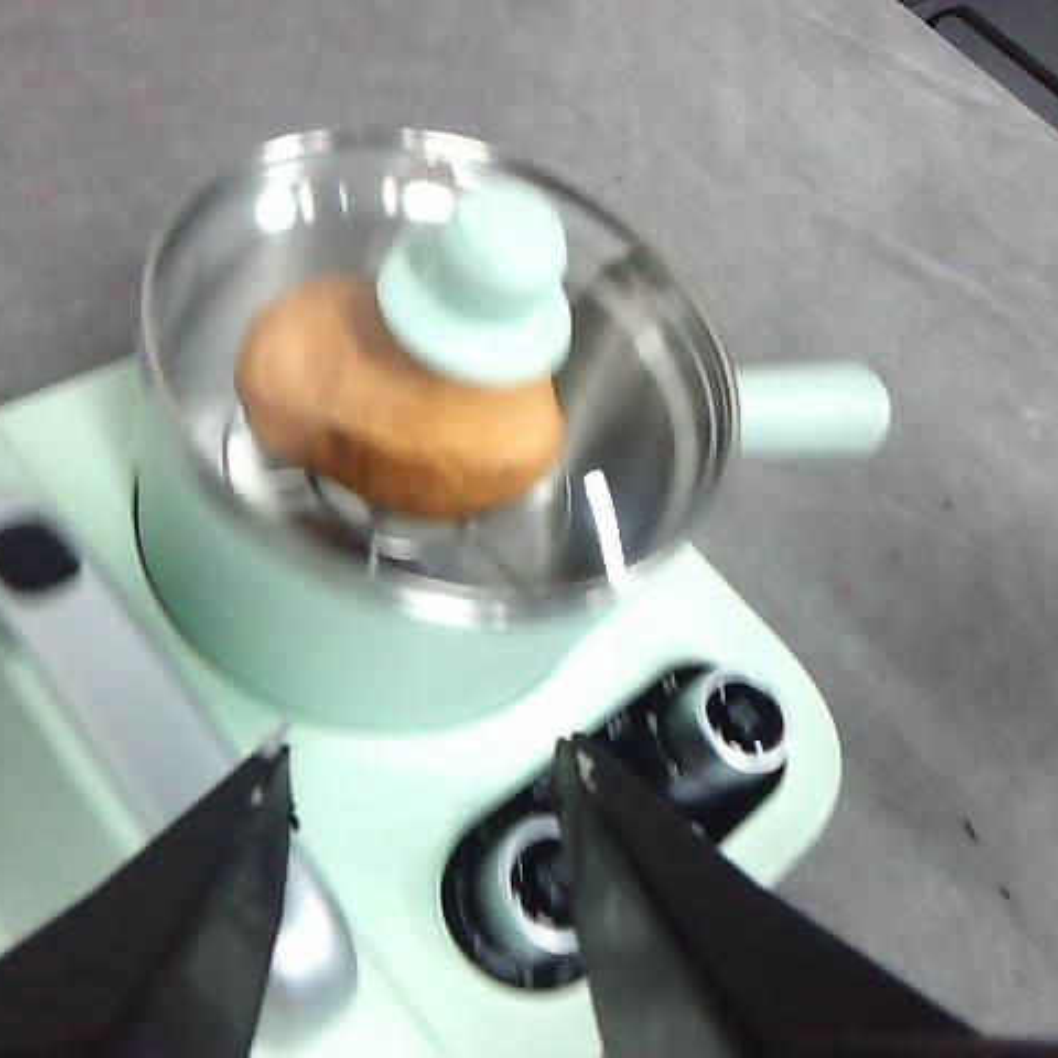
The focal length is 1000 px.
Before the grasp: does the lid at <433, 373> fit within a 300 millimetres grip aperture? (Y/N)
Y.
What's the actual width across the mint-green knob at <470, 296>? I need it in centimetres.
About 4.4 centimetres.
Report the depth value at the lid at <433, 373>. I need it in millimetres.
About 261 millimetres.
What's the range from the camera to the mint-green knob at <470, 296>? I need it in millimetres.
About 231 millimetres.
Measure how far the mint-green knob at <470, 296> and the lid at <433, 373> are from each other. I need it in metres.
About 0.034 metres.
